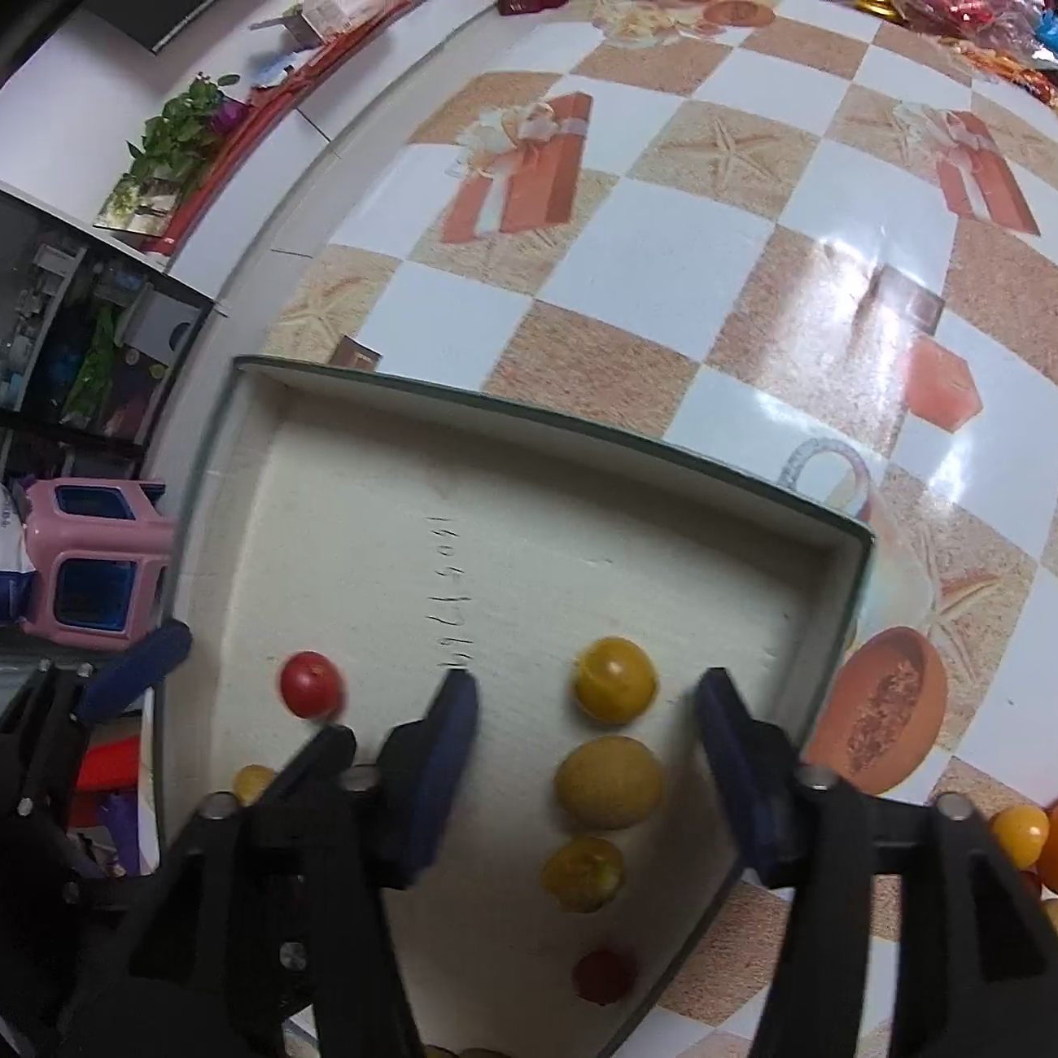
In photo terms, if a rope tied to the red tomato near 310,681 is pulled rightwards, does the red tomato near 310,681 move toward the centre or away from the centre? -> Toward the centre
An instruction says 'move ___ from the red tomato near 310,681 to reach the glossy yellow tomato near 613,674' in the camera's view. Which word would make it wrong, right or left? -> Left
